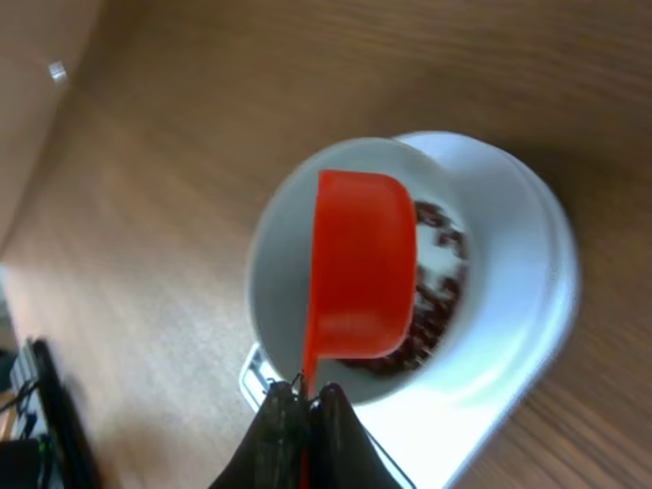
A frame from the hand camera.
From the viewpoint of this photo, the spot at (537, 285) is 19 cm away.
Measured from the camera, the spot at (230, 193) is 41 cm away.
In camera coordinates, the spot at (283, 207) has a depth of 24 cm.
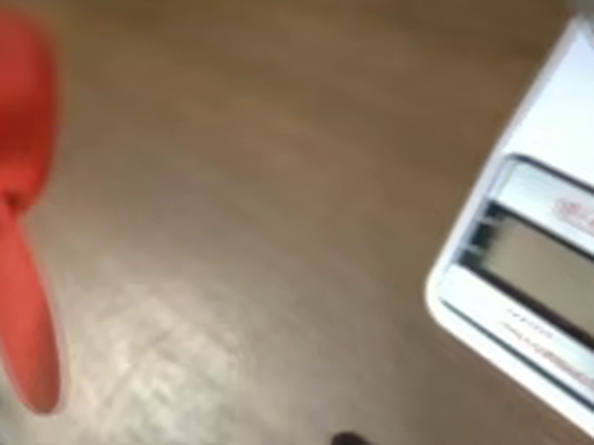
From the viewpoint of this photo, the spot at (85, 347) is 43 cm away.
Measured from the camera, the spot at (100, 384) is 41 cm away.
In camera coordinates, the spot at (90, 411) has a depth of 41 cm.
